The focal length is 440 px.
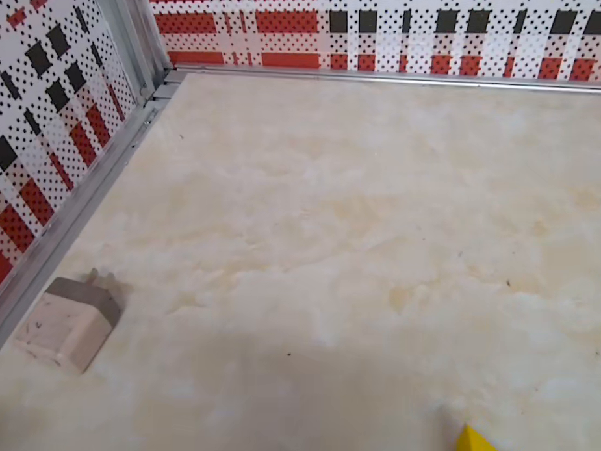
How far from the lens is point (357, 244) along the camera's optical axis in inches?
12.21

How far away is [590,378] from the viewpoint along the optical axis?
9.26 inches

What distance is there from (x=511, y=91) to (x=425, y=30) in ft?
0.354

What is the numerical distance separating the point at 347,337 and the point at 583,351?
0.133 meters

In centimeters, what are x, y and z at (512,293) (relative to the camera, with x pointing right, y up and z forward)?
(13.4, -4.0, 27.3)

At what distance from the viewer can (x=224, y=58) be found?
1.701ft

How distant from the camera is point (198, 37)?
0.503m

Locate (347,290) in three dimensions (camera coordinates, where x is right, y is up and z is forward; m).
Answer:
(0.031, -0.040, 0.285)

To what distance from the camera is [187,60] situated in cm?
52.5

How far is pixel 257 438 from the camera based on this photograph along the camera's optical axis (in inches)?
9.06

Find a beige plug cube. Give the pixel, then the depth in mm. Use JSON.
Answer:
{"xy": [69, 326], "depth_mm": 254}

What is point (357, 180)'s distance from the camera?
1.153 feet

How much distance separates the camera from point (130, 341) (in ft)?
0.903

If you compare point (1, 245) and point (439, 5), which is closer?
point (1, 245)

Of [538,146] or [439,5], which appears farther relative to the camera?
[439,5]

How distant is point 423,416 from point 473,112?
0.875ft

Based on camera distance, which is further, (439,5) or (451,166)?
(439,5)

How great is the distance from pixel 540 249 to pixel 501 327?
0.068 m
